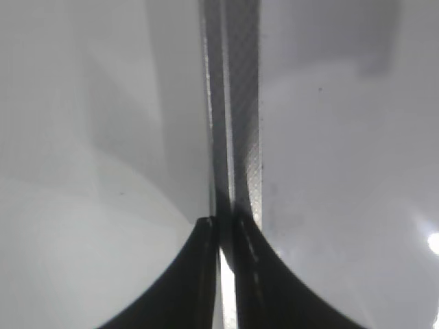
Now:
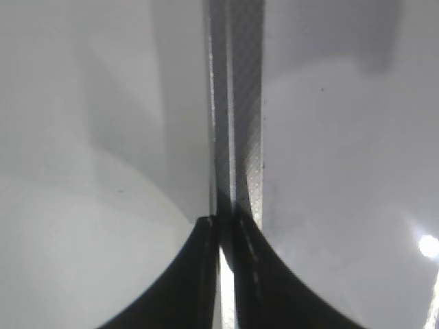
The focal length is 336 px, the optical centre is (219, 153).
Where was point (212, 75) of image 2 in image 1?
[208, 76]
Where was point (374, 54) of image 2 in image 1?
[372, 54]
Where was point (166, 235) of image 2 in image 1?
[167, 237]
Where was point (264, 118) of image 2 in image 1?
[263, 119]
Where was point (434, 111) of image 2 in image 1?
[435, 110]
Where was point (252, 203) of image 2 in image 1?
[252, 204]
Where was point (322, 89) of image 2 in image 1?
[321, 89]
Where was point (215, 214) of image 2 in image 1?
[214, 214]
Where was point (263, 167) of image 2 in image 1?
[261, 168]
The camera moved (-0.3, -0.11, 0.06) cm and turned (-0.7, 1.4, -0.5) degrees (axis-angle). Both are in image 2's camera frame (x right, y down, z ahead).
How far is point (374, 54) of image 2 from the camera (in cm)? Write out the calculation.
Match in image 1: (372, 54)
Lens distortion: small
Corrected for the turn = (372, 54) rotated by (0.7, -1.4, 0.5) degrees = (364, 52)
Parallax in x = 364 - 374 = -10 px
Pixels from centre = 364 - 219 = 145 px
Depth = (focal length · move right - pixels from centre · move ahead) / parallax = (336 · (-0.3) - 145 · 0.06) / (-10) = (-100.8 - 8.7) / (-10) = -109.5 / (-10) = 10.9 cm
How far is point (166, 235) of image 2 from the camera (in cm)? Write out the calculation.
Match in image 1: (167, 237)
Lens distortion: small
Corrected for the turn = (167, 237) rotated by (0.7, -1.4, 0.5) degrees = (158, 232)
Parallax in x = 158 - 166 = -8 px, too small to triangulate
Depth ≈ 12.5 cm
